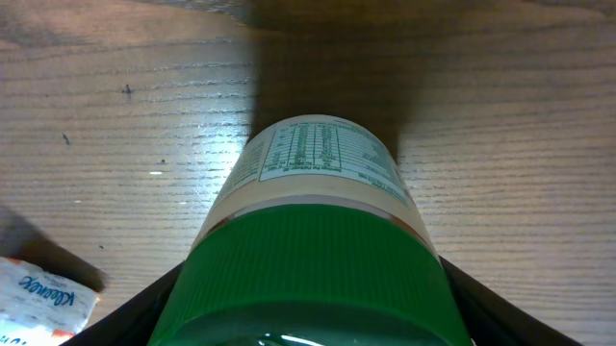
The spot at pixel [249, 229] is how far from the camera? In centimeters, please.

Close to 6.4 cm.

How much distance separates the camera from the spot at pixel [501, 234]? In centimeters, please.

Depth: 14.1 cm.

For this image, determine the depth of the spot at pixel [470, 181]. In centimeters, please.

The depth is 12.9 cm.

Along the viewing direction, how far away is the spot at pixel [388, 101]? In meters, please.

0.115 m, roughly.

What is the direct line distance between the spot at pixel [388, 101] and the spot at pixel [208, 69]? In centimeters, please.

I'd say 6.7 cm.

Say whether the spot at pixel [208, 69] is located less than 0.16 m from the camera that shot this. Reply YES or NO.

YES

